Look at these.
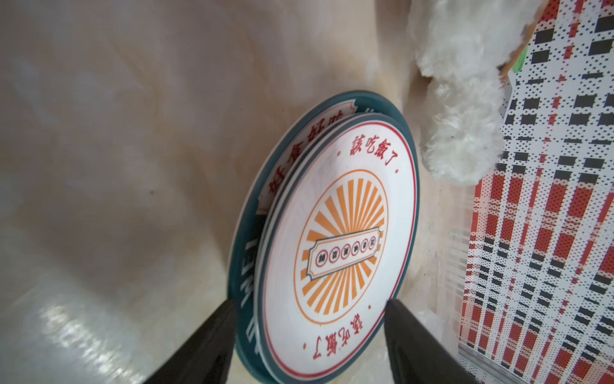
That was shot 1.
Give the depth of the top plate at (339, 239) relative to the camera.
16.1 cm
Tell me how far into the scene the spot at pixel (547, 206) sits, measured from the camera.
49.4 cm
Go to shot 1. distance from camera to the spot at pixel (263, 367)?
12.5 cm
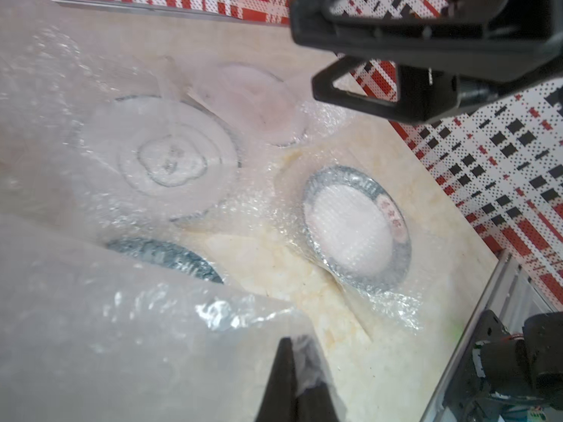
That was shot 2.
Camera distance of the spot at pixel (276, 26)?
64.4 cm
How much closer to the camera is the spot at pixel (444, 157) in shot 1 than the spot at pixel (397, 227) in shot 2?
25.5 cm
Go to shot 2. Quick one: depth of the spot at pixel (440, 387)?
33.6 cm
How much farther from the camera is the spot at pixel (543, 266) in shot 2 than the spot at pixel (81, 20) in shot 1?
44.7 cm
